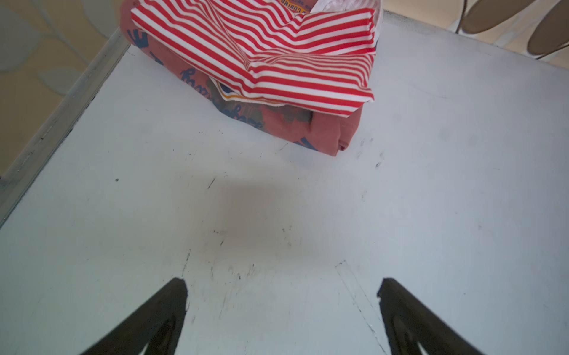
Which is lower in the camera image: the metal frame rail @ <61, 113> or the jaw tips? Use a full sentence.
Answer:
In the camera image, the jaw tips appear lower than the metal frame rail @ <61, 113>.
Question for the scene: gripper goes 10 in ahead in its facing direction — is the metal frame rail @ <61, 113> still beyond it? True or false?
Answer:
false
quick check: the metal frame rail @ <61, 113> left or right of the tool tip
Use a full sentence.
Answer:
Measured against the claw, the metal frame rail @ <61, 113> lies left.
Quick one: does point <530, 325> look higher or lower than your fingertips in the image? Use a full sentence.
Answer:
Point <530, 325> is lower in the image.
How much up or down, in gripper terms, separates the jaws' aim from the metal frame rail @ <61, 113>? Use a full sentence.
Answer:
According to the wrist camera, the metal frame rail @ <61, 113> sits relative to the claw's center line at 1.7 in up.
